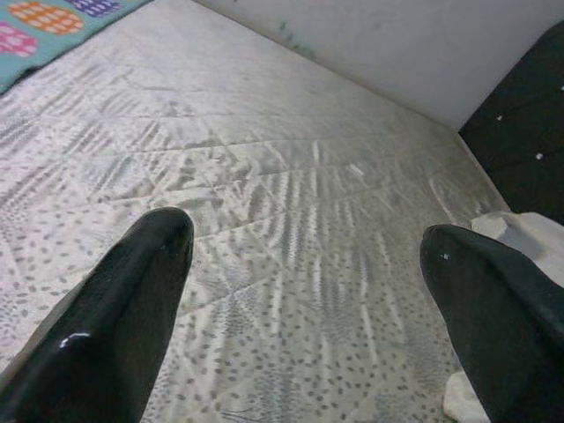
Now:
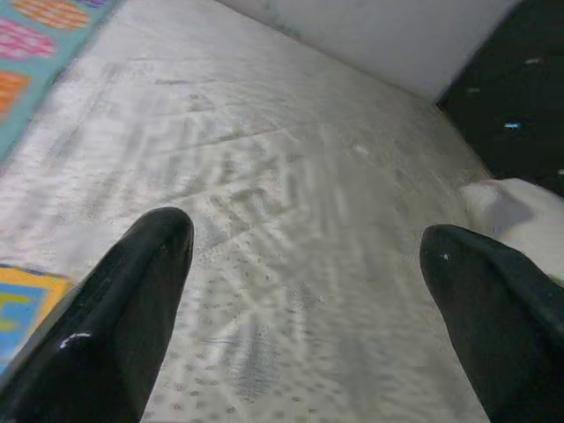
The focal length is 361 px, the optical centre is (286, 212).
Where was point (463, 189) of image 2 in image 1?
[473, 221]
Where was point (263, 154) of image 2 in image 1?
[235, 164]
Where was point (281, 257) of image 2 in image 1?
[219, 273]
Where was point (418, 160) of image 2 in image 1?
[423, 186]
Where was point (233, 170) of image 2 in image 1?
[191, 177]
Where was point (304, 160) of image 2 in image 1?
[281, 174]
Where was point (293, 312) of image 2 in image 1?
[214, 335]
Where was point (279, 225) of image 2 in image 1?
[229, 238]
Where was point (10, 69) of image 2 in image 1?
out of view
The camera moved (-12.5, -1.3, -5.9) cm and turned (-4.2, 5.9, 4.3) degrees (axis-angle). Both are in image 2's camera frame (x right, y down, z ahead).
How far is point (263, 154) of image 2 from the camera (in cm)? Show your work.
Same point in image 1: (235, 164)
Lens distortion: small
With the camera's turn undone = (235, 164) rotated by (4.2, -5.9, -4.3) degrees = (191, 141)
Disparity in x = 191 − 263 = -72 px
Pixels from centre = 191 − 286 = -95 px
Depth = (focal length × move right − pixels from centre × move ahead) / disparity = (361 × (-12.5) − (-95) × (-5.9)) / (-72) = (-4512.5 − 560.5) / (-72) = -5073 / (-72) = 70.5 cm
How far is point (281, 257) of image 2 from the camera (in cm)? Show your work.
Same point in image 1: (219, 273)
Lens distortion: small
With the camera's turn undone = (219, 273) rotated by (4.2, -5.9, -4.3) degrees = (184, 254)
Disparity in x = 184 − 281 = -97 px
Pixels from centre = 184 − 286 = -102 px
Depth = (focal length × move right − pixels from centre × move ahead) / disparity = (361 × (-12.5) − (-102) × (-5.9)) / (-97) = (-4512.5 − 601.8) / (-97) = -5114.3 / (-97) = 52.7 cm
